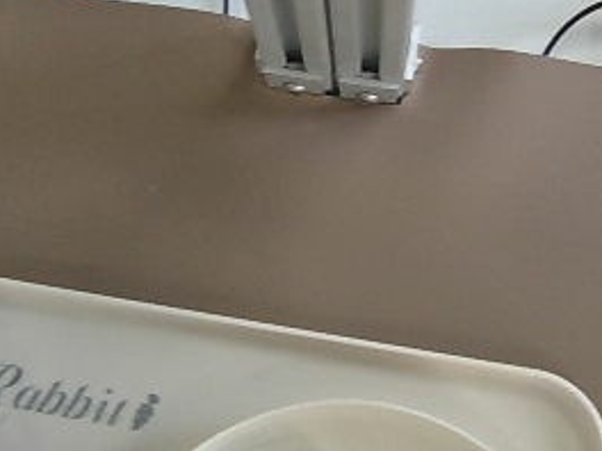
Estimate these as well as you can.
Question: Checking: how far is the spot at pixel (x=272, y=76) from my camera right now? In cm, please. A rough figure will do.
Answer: 46cm

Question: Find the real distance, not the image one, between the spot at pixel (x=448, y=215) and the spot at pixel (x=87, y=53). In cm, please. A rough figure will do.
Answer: 18cm

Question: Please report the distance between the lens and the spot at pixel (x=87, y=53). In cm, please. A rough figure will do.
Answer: 49cm

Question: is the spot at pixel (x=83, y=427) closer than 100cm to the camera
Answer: yes

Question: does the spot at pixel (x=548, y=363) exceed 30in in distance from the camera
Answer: no

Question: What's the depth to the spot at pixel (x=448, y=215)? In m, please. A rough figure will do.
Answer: 0.46m

